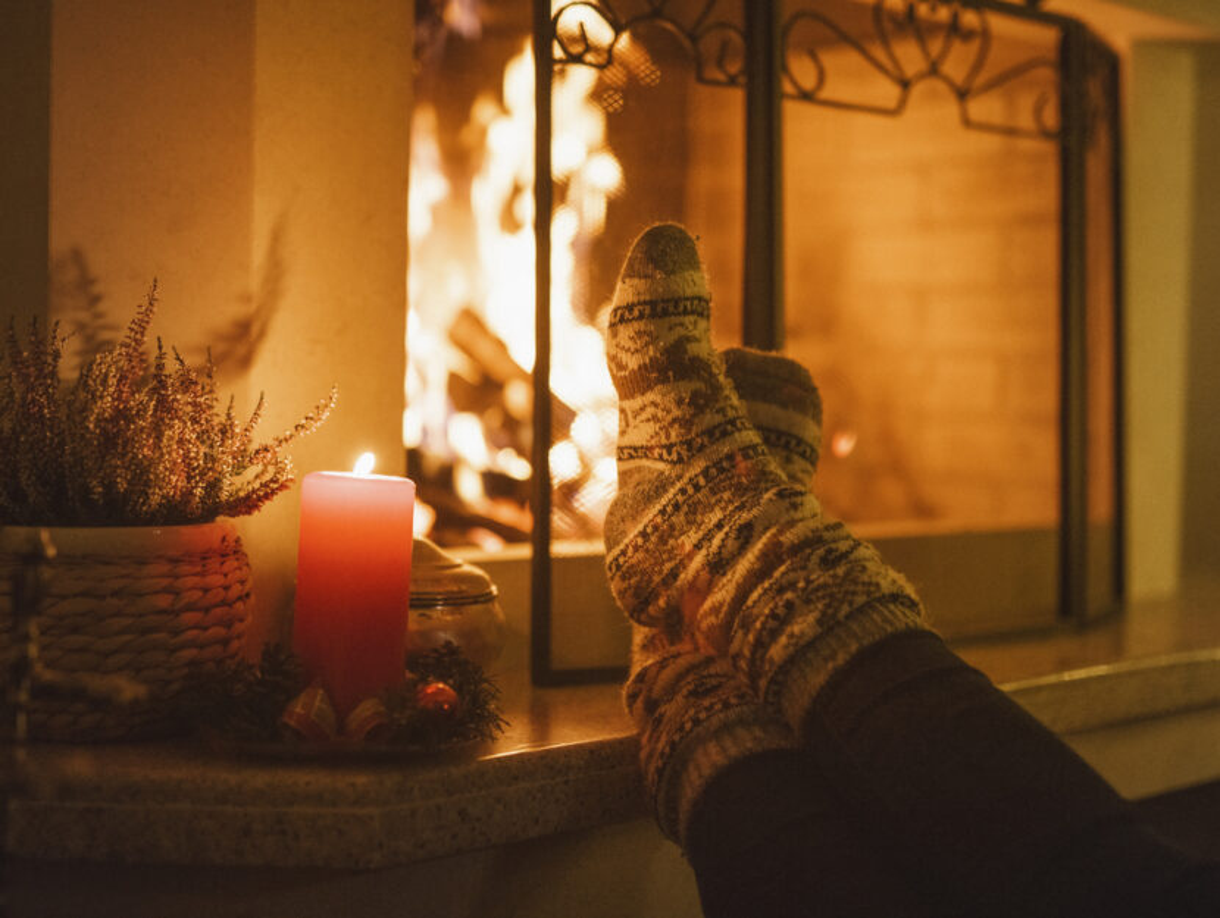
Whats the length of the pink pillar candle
146 mm.
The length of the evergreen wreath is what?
188 mm.
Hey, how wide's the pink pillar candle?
66 mm.
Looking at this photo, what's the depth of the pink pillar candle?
1131 mm.
